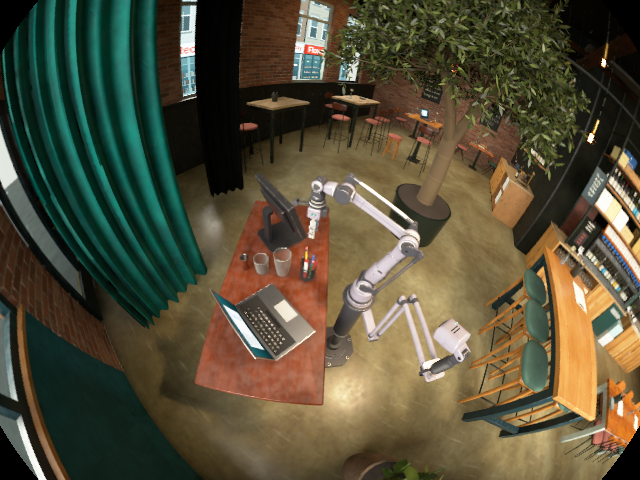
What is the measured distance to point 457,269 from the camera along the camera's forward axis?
2.524 m

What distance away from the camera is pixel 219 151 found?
2.490 metres

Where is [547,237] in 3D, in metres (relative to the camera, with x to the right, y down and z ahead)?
(3.868, -0.043, 2.374)

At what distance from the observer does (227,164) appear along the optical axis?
272.4cm

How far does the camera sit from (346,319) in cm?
118.6

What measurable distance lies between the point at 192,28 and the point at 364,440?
13005mm

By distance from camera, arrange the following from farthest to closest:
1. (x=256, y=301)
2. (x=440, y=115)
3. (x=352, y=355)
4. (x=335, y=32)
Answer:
1. (x=440, y=115)
2. (x=335, y=32)
3. (x=352, y=355)
4. (x=256, y=301)

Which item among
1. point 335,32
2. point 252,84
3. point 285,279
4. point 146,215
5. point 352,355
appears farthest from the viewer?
point 335,32

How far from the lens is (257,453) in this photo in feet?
3.383

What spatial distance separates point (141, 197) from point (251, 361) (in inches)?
48.91

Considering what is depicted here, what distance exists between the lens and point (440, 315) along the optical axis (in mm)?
2034

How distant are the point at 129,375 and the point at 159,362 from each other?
36.7cm

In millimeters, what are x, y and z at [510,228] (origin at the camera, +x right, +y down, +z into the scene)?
(4037, -244, 3511)

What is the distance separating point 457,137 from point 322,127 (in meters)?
4.511

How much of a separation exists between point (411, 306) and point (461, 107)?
7.180 metres

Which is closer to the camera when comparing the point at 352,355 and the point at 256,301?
the point at 256,301

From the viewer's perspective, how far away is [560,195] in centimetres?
206.2

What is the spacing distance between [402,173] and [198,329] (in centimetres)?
432.1

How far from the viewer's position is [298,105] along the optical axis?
3.393m

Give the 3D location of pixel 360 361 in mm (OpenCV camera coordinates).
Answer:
(340, 1021, 1662)

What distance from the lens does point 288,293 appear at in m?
1.067

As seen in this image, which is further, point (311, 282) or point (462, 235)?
point (462, 235)

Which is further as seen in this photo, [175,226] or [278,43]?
[278,43]
